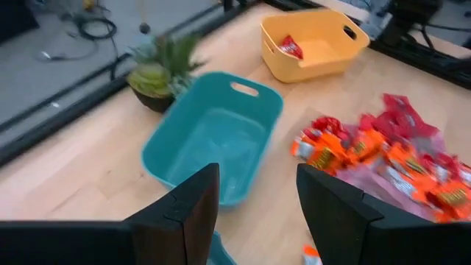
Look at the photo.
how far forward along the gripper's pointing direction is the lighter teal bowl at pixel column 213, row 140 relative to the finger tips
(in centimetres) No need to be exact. 28 cm or so.
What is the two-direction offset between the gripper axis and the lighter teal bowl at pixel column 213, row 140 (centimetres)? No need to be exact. The sideways and vertical offset from the gripper's axis to the lighter teal bowl at pixel column 213, row 140 is 5 cm to the left and 9 cm down.
